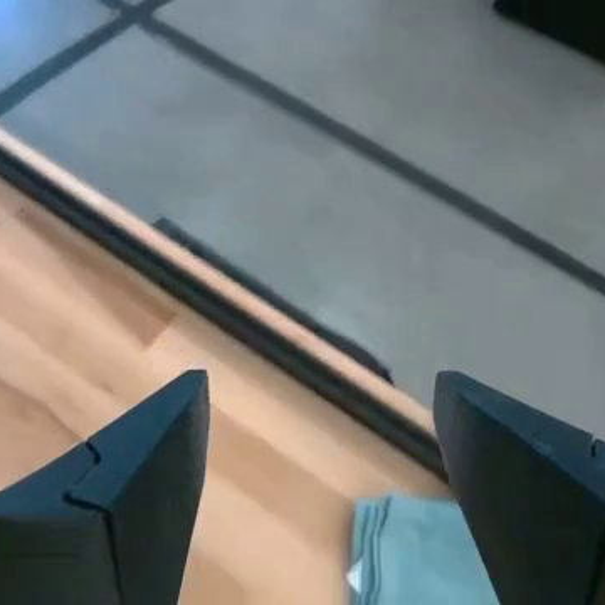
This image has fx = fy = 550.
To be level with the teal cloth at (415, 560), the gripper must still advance 7.7 inches.
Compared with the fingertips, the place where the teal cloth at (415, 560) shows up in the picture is lower.
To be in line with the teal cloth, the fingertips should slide 3.1 inches right.
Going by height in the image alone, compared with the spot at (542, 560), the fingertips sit higher.
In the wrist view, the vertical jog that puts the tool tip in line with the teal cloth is 9.7 inches down.
